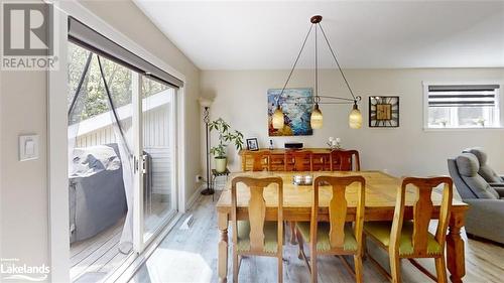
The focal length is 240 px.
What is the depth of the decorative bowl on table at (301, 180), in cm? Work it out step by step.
Endpoints: (293, 180), (313, 179)
Actual size: about 20.5 cm
Apparent size = sqrt((313 - 293)^2 + (180 - 179)^2) = 20 px
Distance from the camera = focal length * actual size / apparent size = 240 * 20.5 / 20 = 246.0 cm
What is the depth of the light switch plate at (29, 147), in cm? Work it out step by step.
Endpoints: (28, 134), (28, 160)
Actual size: about 12.5 cm
Apparent size = 160 - 134 = 26 px
Distance from the camera = focal length * actual size / apparent size = 240 * 12.5 / 26 = 115.4 cm
